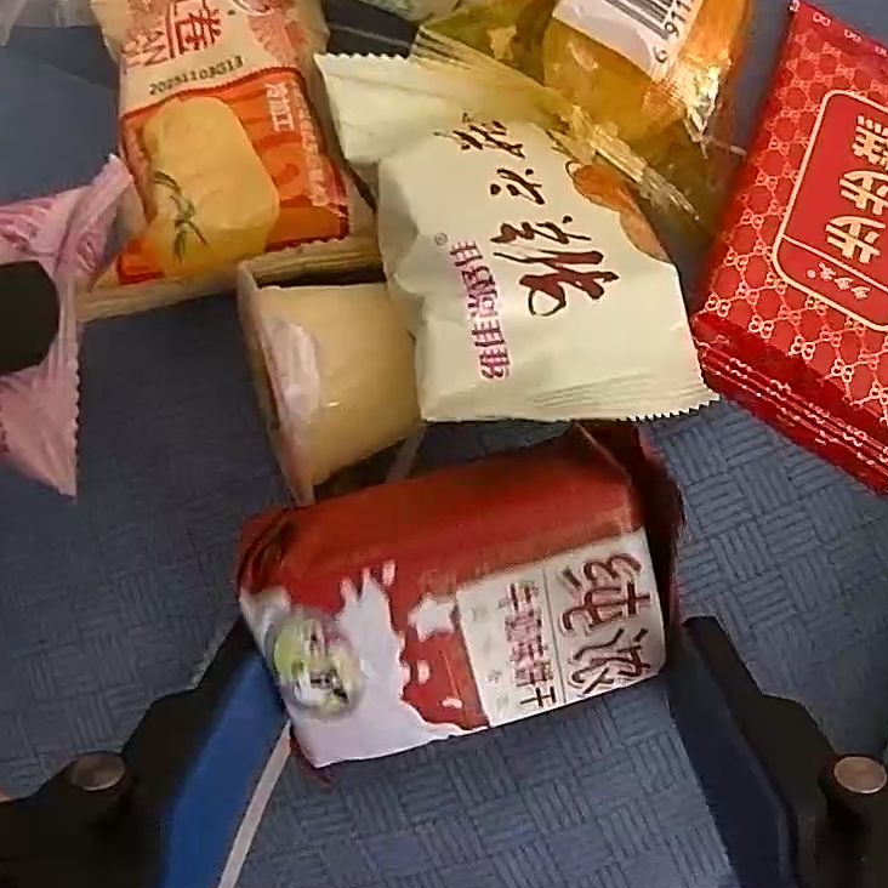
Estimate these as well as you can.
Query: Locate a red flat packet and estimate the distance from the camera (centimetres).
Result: (843, 228), 14.2 cm
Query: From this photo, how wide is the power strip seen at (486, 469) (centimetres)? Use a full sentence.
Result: This image doesn't seem to have a power strip in it.
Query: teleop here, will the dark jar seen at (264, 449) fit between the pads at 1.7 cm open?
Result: I can't find the dark jar in this picture.
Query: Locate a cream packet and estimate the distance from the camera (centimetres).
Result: (528, 277), 11.6 cm
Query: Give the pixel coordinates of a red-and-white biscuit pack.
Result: (456, 605)
